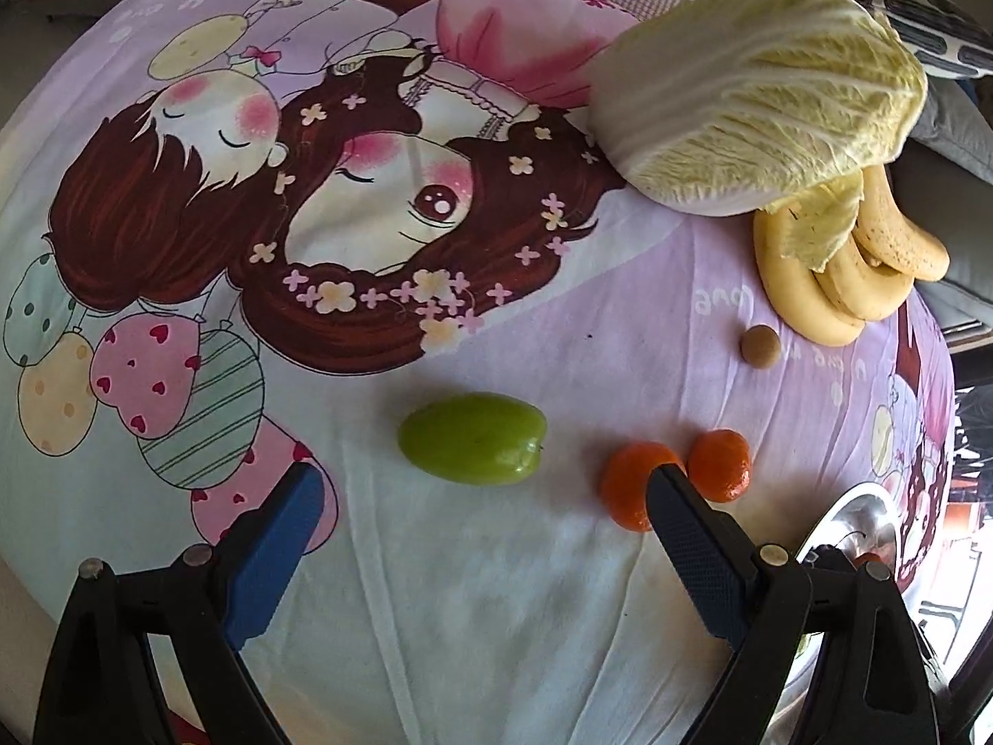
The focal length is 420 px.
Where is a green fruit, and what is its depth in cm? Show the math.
Location: (467, 438)
Edge pixels: (399, 428), (540, 446)
Size in pixels = √((540 − 399)² + (446 − 428)²) = 142 px
Physical size ≈ 5.3 cm
Distance = focal length × physical size ÷ size in pixels = 420 × 5.3 ÷ 142 = 15.7 cm
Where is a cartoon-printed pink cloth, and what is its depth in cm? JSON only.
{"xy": [313, 193], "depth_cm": 17.7}
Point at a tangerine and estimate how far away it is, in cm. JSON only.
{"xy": [623, 485], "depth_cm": 16.2}
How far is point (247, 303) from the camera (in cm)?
16.4
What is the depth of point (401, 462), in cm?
16.6
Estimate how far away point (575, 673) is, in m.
0.161
